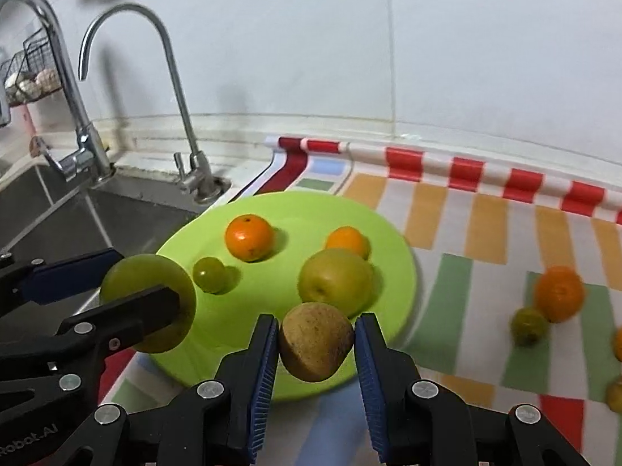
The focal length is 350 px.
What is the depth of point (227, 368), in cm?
8.6
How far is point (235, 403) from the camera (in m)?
0.07
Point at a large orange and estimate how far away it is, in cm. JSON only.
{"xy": [558, 289], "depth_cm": 20.2}
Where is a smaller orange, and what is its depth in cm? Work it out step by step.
Position in the image: (249, 235)
Opposite edges: (224, 238), (274, 238)
Size in pixels = 274 - 224 = 50 px
Real size ≈ 4.2 cm
Distance from the camera = focal length · real size / size in pixels = 350 · 4.2 / 50 = 29.4 cm
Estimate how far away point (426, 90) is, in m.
0.34
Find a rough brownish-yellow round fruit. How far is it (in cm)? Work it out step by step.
Position in the image: (315, 334)
Opposite edges: (291, 373), (334, 307)
Size in pixels = √((334 - 291)² + (373 - 307)²) = 79 px
Real size ≈ 2.7 cm
Distance from the camera = focal length · real size / size in pixels = 350 · 2.7 / 79 = 12.0 cm
